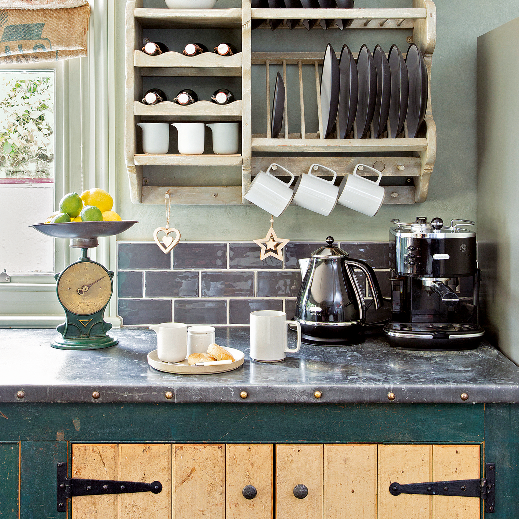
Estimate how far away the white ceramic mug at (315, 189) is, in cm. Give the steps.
Edges: (326, 166), (309, 210)
True span ~ 14.8 cm
Span in pixels = sqrt((326 - 309)**2 + (210 - 166)**2) = 47 px
Focal length ~ 500 px
Depth = focal length * true span / span in pixels = 500 * 14.8 / 47 = 157.4 cm
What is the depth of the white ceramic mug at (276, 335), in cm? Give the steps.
Edges: (275, 310), (275, 361)
True span ~ 13.8 cm
Span in pixels = 361 - 310 = 51 px
Depth = focal length * true span / span in pixels = 500 * 13.8 / 51 = 135.3 cm
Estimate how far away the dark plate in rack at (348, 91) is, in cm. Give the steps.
Edges: (346, 45), (343, 138)
True span ~ 28.4 cm
Span in pixels = sqrt((346 - 343)**2 + (138 - 45)**2) = 93 px
Depth = focal length * true span / span in pixels = 500 * 28.4 / 93 = 152.7 cm
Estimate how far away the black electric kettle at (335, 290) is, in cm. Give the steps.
Edges: (330, 236), (330, 344)
True span ~ 32.6 cm
Span in pixels = 344 - 236 = 108 px
Depth = focal length * true span / span in pixels = 500 * 32.6 / 108 = 150.9 cm
